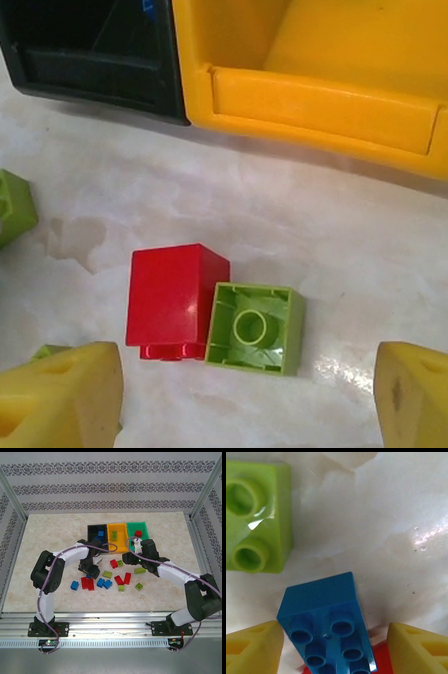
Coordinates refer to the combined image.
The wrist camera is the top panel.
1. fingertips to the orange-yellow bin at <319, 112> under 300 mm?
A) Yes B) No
A) Yes
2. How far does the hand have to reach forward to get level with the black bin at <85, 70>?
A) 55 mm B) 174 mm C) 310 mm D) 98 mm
B) 174 mm
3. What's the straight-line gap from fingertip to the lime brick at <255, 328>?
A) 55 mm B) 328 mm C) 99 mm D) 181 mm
C) 99 mm
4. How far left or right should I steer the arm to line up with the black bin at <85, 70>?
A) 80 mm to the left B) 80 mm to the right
A) 80 mm to the left
